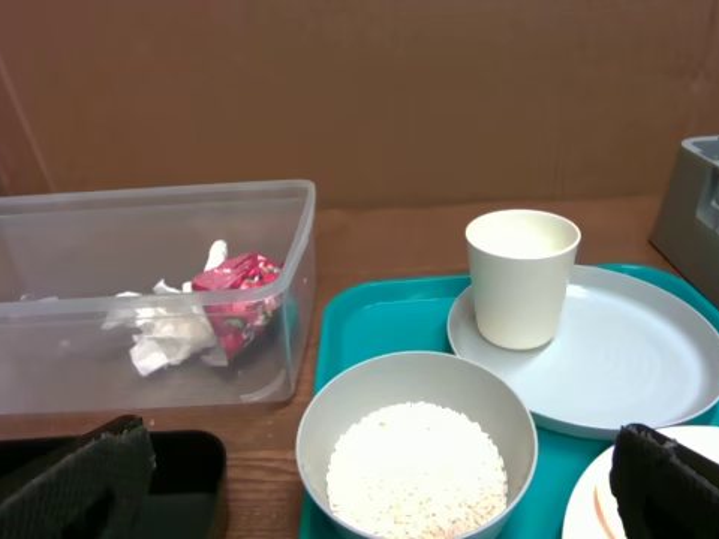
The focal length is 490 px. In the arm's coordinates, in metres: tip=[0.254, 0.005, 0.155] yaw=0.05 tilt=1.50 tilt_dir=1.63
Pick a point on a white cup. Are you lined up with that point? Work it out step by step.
White cup: pixel (523, 240)
Where the gripper would land if lowered straight down: below the image
Error right in the image ~ 0.098 m
Error up in the image ~ 0.257 m
Image right, in the arm's axes = (cos(yaw), sin(yaw)) = (cos(0.05), sin(0.05)) = (0.999, 0.050)
Image up, in the arm's axes = (-sin(yaw), cos(yaw)) = (-0.050, 0.999)
Move = error right * image right + error up * image up = 0.098 * (0.999, 0.050) + 0.257 * (-0.050, 0.999) = (0.085, 0.262) m
Target = tip + move = (0.254, 0.005) + (0.085, 0.262) = (0.339, 0.267) m
Distance to move = sqrt(0.085**2 + 0.262**2) = 0.275 m
Lined up (within 0.02 m)? 0.275 >= 0.02, so no
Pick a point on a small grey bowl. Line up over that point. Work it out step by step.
Small grey bowl: pixel (406, 376)
Where the gripper would land if lowered straight down: below the image
Error right in the image ~ 0.008 m
Error up in the image ~ 0.162 m
Image right, in the arm's axes = (cos(yaw), sin(yaw)) = (cos(0.05), sin(0.05)) = (0.999, 0.050)
Image up, in the arm's axes = (-sin(yaw), cos(yaw)) = (-0.050, 0.999)
Move = error right * image right + error up * image up = 0.008 * (0.999, 0.050) + 0.162 * (-0.050, 0.999) = (0.000, 0.162) m
Target = tip + move = (0.254, 0.005) + (0.000, 0.162) = (0.254, 0.167) m
Distance to move = sqrt(0.000**2 + 0.162**2) = 0.162 m
Lined up before the move (within 0.02 m)? 0.162 >= 0.02, so no
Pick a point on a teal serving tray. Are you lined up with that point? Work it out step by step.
Teal serving tray: pixel (387, 316)
Where the gripper would land if lowered straight down: below the image
Error right in the image ~ -0.004 m
Error up in the image ~ 0.271 m
Image right, in the arm's axes = (cos(yaw), sin(yaw)) = (cos(0.05), sin(0.05)) = (0.999, 0.050)
Image up, in the arm's axes = (-sin(yaw), cos(yaw)) = (-0.050, 0.999)
Move = error right * image right + error up * image up = -0.004 * (0.999, 0.050) + 0.271 * (-0.050, 0.999) = (-0.018, 0.271) m
Target = tip + move = (0.254, 0.005) + (-0.018, 0.271) = (0.236, 0.276) m
Distance to move = sqrt((-0.018)**2 + 0.271**2) = 0.272 m
Lined up (within 0.02 m)? 0.272 >= 0.02, so no
